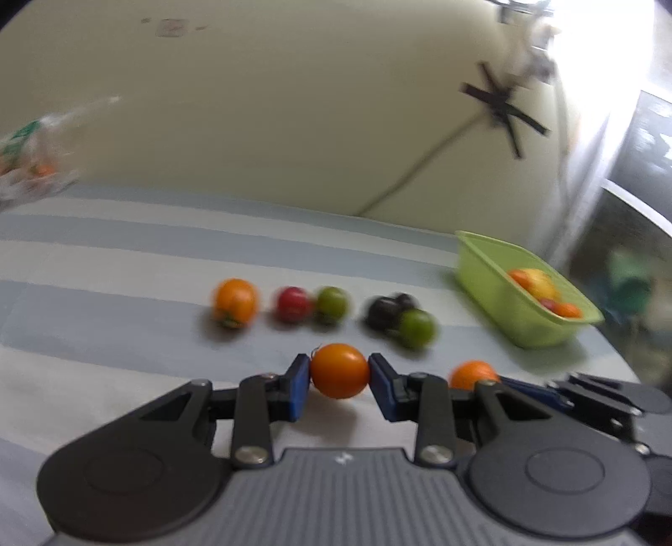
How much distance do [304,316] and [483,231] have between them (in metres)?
0.497

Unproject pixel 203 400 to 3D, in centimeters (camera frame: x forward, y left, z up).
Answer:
(8.2, 4.2, -3.3)

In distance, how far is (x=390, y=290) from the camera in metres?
0.294

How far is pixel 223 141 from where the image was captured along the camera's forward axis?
0.350 metres

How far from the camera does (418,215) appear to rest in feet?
1.676

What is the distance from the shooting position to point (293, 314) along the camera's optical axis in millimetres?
202

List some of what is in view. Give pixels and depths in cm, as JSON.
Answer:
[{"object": "smooth orange tomato", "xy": [339, 371], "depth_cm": 14.0}]

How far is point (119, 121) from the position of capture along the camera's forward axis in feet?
0.916

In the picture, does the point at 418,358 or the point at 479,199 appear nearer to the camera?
the point at 418,358

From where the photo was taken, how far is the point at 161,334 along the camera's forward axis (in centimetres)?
16.4

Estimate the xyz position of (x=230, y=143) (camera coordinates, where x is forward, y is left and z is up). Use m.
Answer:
(0.355, 0.148, 0.188)

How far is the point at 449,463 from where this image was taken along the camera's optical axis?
5.6cm

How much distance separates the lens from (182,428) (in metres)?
0.064

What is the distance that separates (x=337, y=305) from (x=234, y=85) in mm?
309

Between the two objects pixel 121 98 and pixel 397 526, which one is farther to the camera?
pixel 121 98

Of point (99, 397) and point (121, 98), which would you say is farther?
point (121, 98)

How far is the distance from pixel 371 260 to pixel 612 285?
1.824 feet

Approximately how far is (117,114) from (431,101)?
438mm
